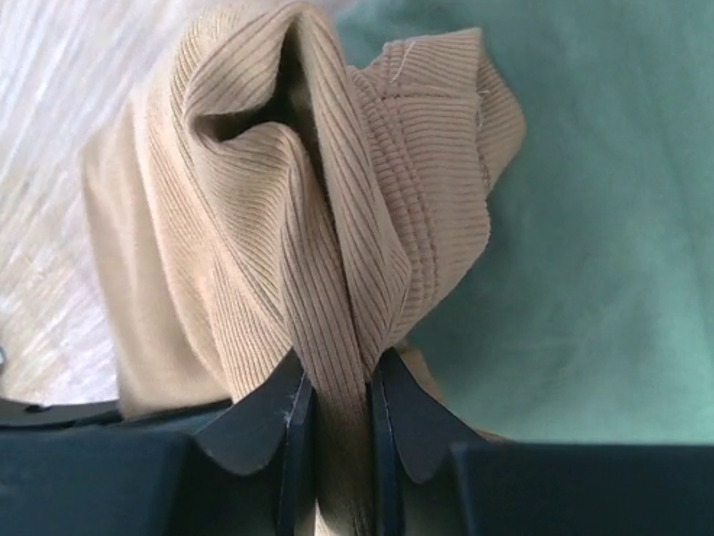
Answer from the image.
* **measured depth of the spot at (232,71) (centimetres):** 11.6
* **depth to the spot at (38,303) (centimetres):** 48.1
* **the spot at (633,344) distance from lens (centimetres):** 17.6
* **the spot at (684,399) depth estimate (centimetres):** 17.4
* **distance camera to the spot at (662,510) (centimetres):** 3.2
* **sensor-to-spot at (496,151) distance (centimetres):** 15.7
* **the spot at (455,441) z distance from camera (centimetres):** 7.8
